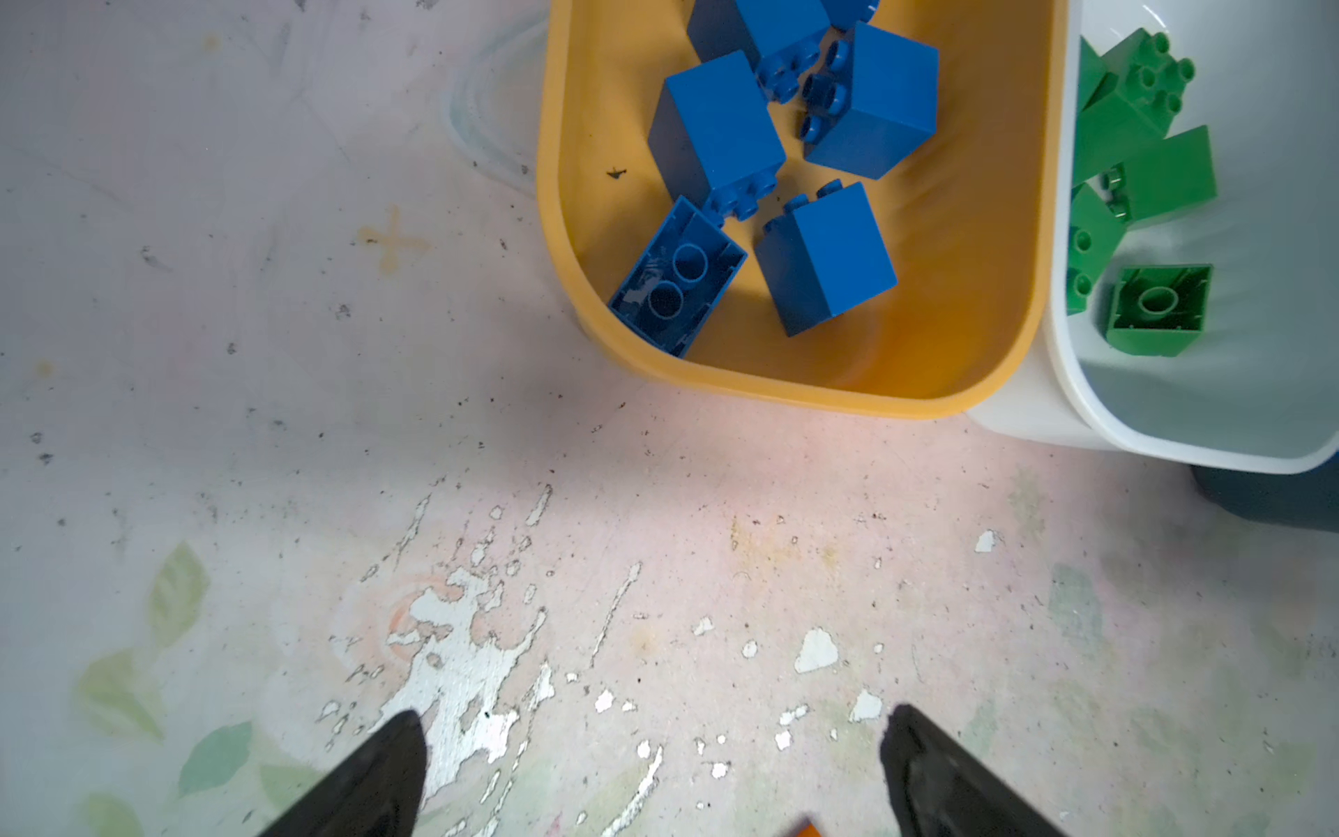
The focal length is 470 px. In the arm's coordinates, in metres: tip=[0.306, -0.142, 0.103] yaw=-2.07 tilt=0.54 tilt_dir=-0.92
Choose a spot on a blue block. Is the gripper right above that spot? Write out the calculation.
Blue block: pixel (872, 97)
Going straight down, the gripper lands at: (589, 599)
Offset right in the picture ≈ 0.101 m
Offset up in the picture ≈ 0.179 m
Picture right, in the arm's axes = (cos(yaw), sin(yaw)) = (cos(-2.07), sin(-2.07)) = (-0.479, -0.878)
Picture up, in the arm's axes = (-sin(yaw), cos(yaw)) = (0.878, -0.479)
Move = offset right × picture right + offset up × picture up = 0.101 × (-0.479, -0.878) + 0.179 × (0.878, -0.479) = (0.109, -0.174) m
Goal = tip + move = (0.306, -0.142) + (0.109, -0.174) = (0.415, -0.316) m
Length of the move = √(0.109² + (-0.174)²) = 0.205 m
Lined up (within 0.02 m)? 0.205 ≥ 0.02, so no
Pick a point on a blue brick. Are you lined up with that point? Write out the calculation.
Blue brick: pixel (825, 263)
Going straight down, the gripper lands at: (589, 599)
Offset right in the picture ≈ 0.080 m
Offset up in the picture ≈ 0.119 m
Picture right, in the arm's axes = (cos(yaw), sin(yaw)) = (cos(-2.07), sin(-2.07)) = (-0.479, -0.878)
Picture up, in the arm's axes = (-sin(yaw), cos(yaw)) = (0.878, -0.479)
Move = offset right × picture right + offset up × picture up = 0.080 × (-0.479, -0.878) + 0.119 × (0.878, -0.479) = (0.066, -0.127) m
Goal = tip + move = (0.306, -0.142) + (0.066, -0.127) = (0.372, -0.269) m
Length of the move = √(0.066² + (-0.127)²) = 0.143 m
Lined up (within 0.02 m)? 0.143 ≥ 0.02, so no
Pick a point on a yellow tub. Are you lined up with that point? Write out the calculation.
Yellow tub: pixel (913, 356)
Going straight down, the gripper lands at: (589, 599)
Offset right in the picture ≈ 0.124 m
Offset up in the picture ≈ 0.090 m
Picture right, in the arm's axes = (cos(yaw), sin(yaw)) = (cos(-2.07), sin(-2.07)) = (-0.479, -0.878)
Picture up, in the arm's axes = (-sin(yaw), cos(yaw)) = (0.878, -0.479)
Move = offset right × picture right + offset up × picture up = 0.124 × (-0.479, -0.878) + 0.090 × (0.878, -0.479) = (0.020, -0.152) m
Goal = tip + move = (0.306, -0.142) + (0.020, -0.152) = (0.326, -0.294) m
Length of the move = √(0.020² + (-0.152)²) = 0.153 m
Lined up (within 0.02 m)? 0.153 ≥ 0.02, so no
